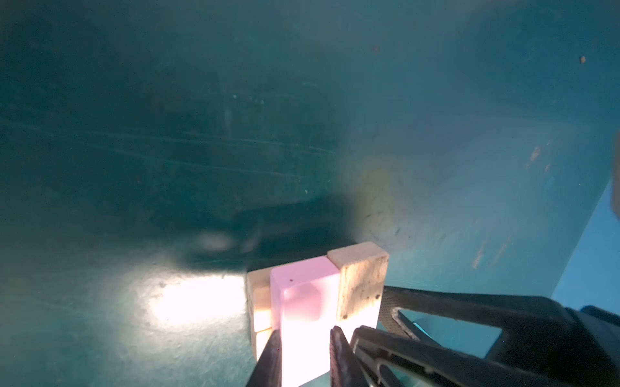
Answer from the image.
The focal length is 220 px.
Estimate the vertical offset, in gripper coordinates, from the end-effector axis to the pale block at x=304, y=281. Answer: up 21 millimetres
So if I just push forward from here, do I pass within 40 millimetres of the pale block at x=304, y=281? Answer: yes
